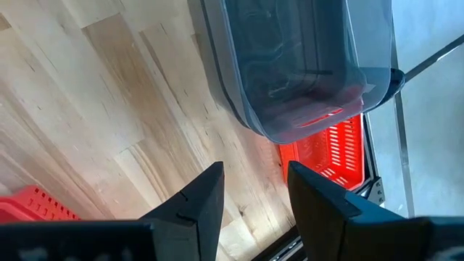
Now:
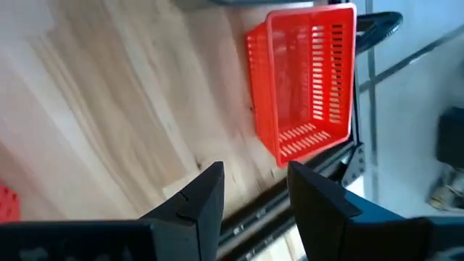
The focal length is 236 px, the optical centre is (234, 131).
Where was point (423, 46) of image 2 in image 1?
[452, 42]
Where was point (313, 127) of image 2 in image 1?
[332, 173]
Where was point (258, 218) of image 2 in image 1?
[290, 249]
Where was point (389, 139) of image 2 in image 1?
[420, 140]
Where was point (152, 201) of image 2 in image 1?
hidden
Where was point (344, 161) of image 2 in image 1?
[363, 194]
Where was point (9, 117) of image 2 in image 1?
[117, 199]
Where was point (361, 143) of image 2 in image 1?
[378, 178]
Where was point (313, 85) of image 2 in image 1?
[330, 139]
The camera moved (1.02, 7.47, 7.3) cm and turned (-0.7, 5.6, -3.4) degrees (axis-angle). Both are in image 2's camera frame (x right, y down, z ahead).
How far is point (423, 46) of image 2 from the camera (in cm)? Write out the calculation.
Match in image 1: (452, 42)
Lens distortion: small
Corrected for the turn = (452, 42) rotated by (0.7, -5.6, 3.4) degrees = (418, 57)
Disparity in y = 57 - 46 = 11 px
Pixels from centre = 57 - 131 = -74 px
Depth = (focal length * move down - pixels from centre * move ahead) / disparity = (236 * 7.47 - (-74) * 7.3) / 11 = (1762.92 - (-540.2)) / 11 = 2303.12 / 11 = 209.4 cm
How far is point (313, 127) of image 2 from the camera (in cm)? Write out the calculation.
Match in image 1: (332, 173)
Lens distortion: small
Corrected for the turn = (332, 173) rotated by (0.7, -5.6, 3.4) degrees = (303, 174)
Disparity in y = 174 - 127 = 47 px
Pixels from centre = 174 - 131 = 43 px
Depth = (focal length * move down - pixels from centre * move ahead) / disparity = (236 * 7.47 - 43 * 7.3) / 47 = (1762.92 - 313.9) / 47 = 1449.02 / 47 = 30.8 cm
